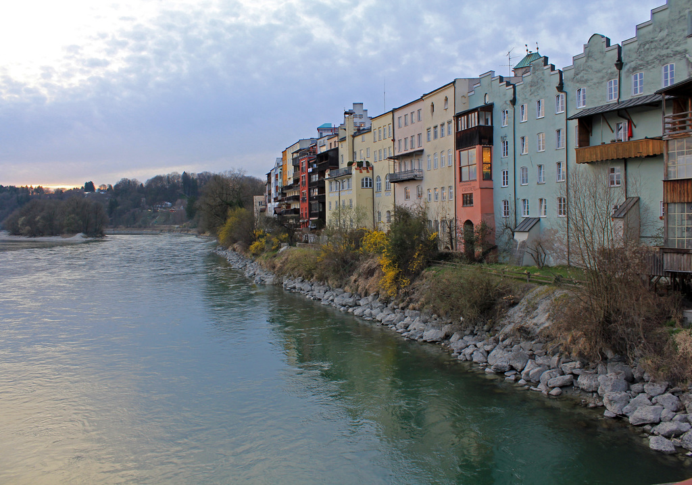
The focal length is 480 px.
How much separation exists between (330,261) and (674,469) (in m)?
27.9

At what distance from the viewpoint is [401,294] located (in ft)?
94.1

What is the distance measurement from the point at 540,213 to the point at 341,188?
89.1 feet

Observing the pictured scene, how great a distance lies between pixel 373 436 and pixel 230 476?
4.08 m

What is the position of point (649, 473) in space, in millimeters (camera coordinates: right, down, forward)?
(6916, 5281, 11039)

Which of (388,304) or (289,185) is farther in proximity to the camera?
(289,185)

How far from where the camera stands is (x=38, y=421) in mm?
14969

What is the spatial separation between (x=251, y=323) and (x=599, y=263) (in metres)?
18.4

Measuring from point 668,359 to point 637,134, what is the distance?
1186cm

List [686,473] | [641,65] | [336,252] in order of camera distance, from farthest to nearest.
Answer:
[336,252] > [641,65] > [686,473]

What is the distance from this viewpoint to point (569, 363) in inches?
641

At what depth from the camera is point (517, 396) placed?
15.6 m

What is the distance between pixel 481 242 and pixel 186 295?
22077 millimetres

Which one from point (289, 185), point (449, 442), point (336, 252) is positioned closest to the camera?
point (449, 442)

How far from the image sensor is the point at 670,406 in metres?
12.8

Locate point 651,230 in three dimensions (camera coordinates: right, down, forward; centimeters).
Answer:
(1301, -53, 2062)

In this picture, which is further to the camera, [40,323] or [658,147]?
[40,323]

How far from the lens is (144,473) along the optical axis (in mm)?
12008

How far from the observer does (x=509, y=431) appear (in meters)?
13.5

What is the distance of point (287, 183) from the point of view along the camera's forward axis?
78688 millimetres

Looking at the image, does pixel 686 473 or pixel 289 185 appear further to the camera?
pixel 289 185

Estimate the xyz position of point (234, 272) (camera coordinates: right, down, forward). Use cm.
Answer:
(-1222, 328, 5284)

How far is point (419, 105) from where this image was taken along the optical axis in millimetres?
39125
